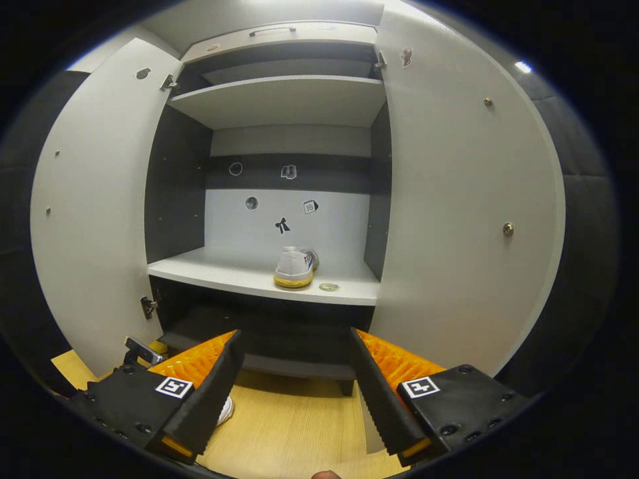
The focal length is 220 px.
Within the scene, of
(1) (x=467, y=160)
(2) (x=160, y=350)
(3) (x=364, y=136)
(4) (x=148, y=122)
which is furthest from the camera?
(3) (x=364, y=136)

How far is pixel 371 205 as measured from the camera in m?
0.557

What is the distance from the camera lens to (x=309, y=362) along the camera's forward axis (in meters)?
0.362

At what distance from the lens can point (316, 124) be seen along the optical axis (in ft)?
1.725

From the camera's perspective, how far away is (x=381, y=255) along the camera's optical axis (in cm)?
42.9

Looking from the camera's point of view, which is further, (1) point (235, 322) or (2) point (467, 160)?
(1) point (235, 322)

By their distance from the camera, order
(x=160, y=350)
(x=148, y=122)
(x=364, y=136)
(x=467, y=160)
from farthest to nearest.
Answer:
(x=364, y=136), (x=160, y=350), (x=148, y=122), (x=467, y=160)

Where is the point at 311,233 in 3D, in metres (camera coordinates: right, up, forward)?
(-0.023, 0.020, 0.589)

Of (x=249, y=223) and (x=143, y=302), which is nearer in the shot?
(x=143, y=302)

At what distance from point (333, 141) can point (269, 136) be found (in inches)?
7.25

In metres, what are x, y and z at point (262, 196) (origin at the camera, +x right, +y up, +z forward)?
(-0.158, 0.138, 0.571)

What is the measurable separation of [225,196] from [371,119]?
478 millimetres

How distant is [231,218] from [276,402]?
564mm

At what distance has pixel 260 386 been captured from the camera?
366 millimetres

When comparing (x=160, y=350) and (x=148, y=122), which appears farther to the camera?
(x=160, y=350)

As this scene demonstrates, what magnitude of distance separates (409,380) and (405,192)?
239 mm

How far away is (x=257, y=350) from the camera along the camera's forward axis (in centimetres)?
37.9

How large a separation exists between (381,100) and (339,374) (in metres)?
0.642

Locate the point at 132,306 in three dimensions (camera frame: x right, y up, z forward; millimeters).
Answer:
(-369, -152, 278)

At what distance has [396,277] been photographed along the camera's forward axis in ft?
0.873

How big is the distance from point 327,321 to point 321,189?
40.6cm

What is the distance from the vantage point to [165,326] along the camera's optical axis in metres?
0.366

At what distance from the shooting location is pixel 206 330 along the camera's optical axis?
40.9cm
